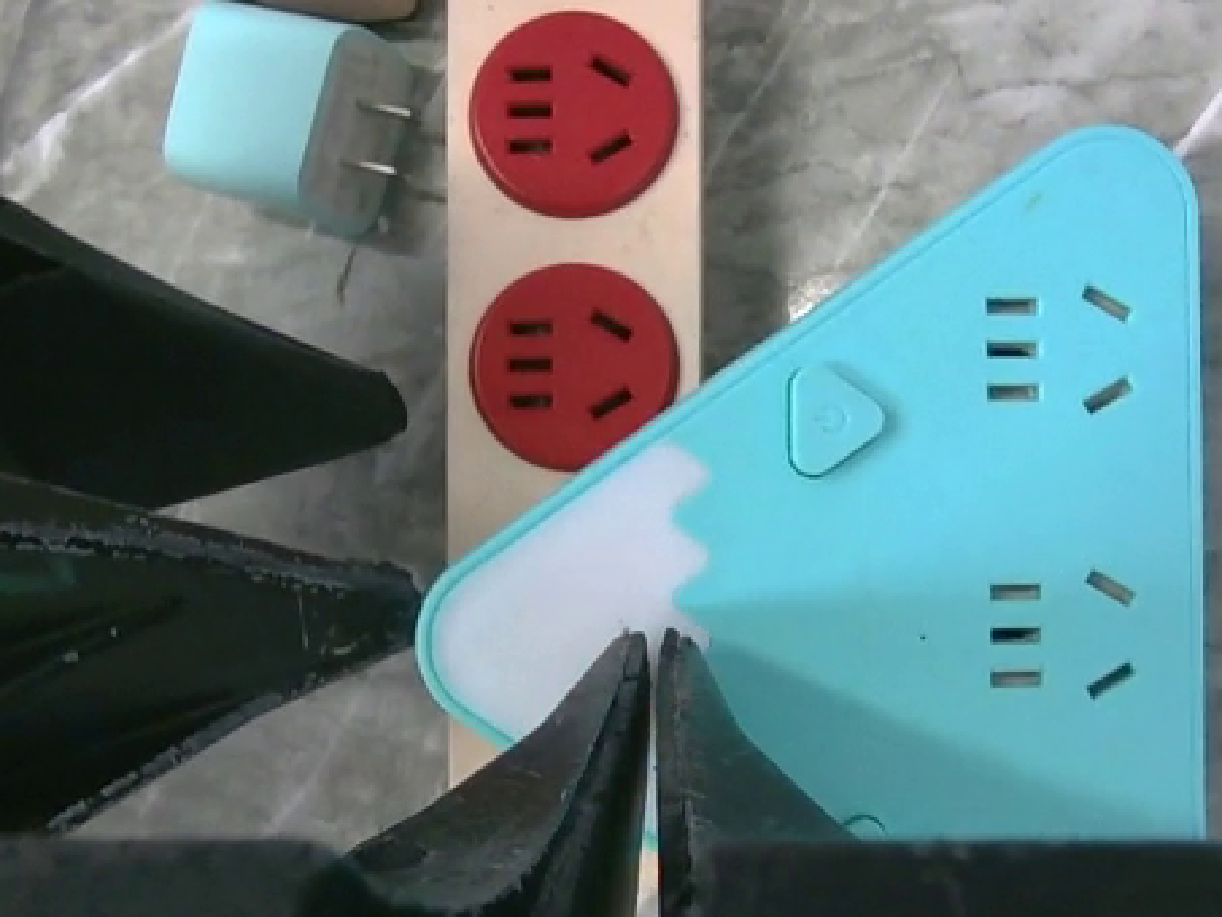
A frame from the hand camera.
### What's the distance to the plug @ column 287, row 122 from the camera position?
0.223 m

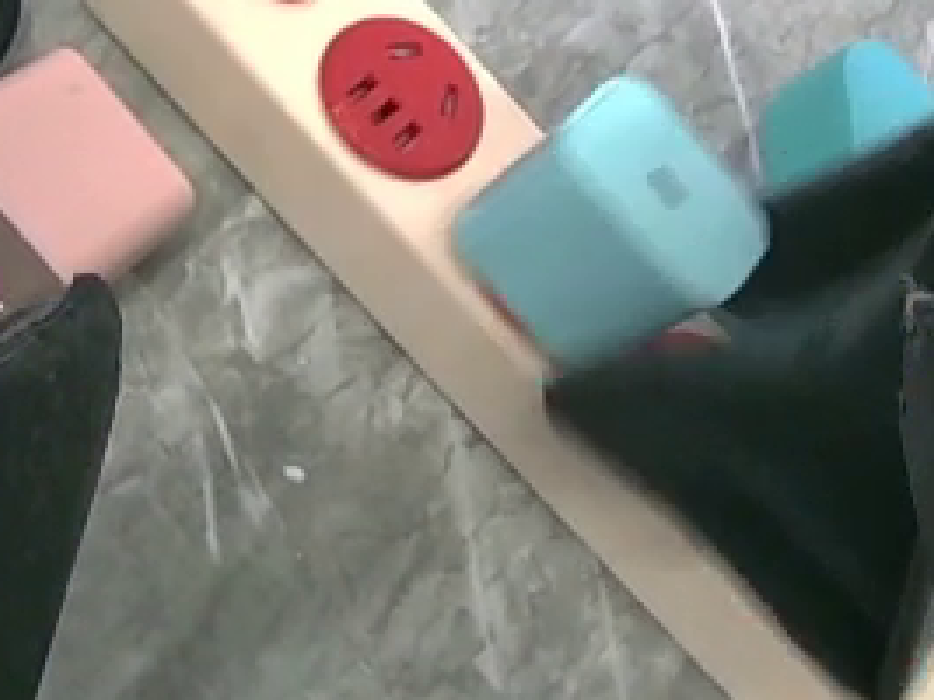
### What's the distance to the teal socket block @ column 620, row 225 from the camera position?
0.246 m

